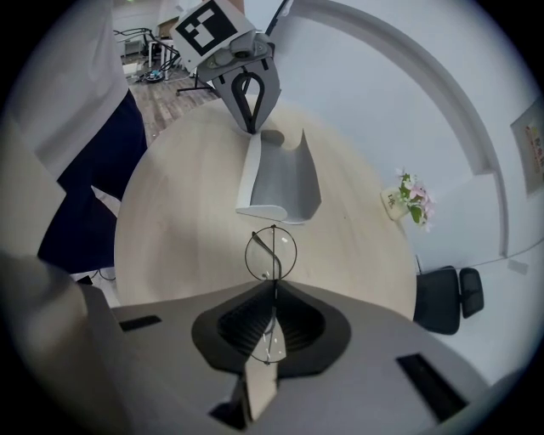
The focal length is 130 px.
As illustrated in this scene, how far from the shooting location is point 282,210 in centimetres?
15.2

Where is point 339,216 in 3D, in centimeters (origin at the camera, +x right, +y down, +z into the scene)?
(12.8, 0.0, 23.5)

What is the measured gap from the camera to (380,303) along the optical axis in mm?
202

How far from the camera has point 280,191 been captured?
0.193m

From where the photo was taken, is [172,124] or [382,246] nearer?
[172,124]

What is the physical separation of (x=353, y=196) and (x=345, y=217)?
3.50 inches

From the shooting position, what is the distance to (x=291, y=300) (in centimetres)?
7.9

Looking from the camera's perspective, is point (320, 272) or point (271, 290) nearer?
point (271, 290)

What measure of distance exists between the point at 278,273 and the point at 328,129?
54.9 cm

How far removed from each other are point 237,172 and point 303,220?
0.119 metres

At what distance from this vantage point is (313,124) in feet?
1.244

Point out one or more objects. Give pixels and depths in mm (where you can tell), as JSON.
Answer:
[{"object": "pale round wooden table", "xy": [169, 228], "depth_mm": 111}, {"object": "open grey glasses case", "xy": [285, 183]}]

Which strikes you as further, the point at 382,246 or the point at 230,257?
the point at 382,246

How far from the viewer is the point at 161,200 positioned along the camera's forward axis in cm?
11.6

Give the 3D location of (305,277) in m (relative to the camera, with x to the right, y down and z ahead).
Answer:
(0.041, 0.080, 0.156)

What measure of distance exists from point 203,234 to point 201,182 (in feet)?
0.217

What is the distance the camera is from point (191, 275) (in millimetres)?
106

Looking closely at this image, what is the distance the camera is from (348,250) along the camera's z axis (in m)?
0.210
